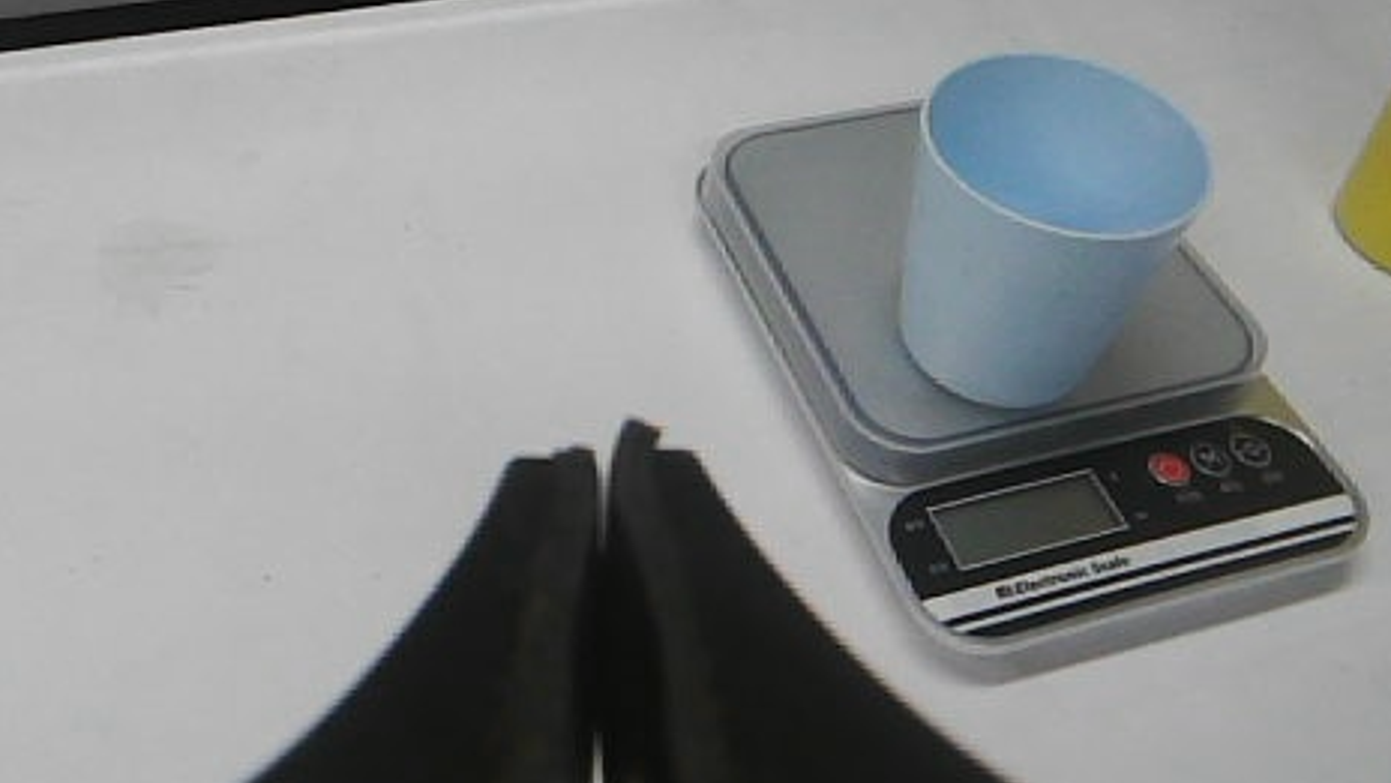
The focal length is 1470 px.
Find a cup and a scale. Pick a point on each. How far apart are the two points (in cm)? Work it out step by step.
Cup: pixel (1059, 187), depth: about 43.6 cm
Scale: pixel (1173, 487), depth: about 43.6 cm
Gap in the image plane: about 9.4 cm
Depth gap = 43.6 - 43.6 = 0.0 cm
Straight-line distance = sqrt(gap in the image plane^2 + depth gap^2) = sqrt(9.4^2 + 0.0^2) = 9.4 cm
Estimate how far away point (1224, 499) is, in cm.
43.4
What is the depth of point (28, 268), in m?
0.503
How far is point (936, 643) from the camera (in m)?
0.417
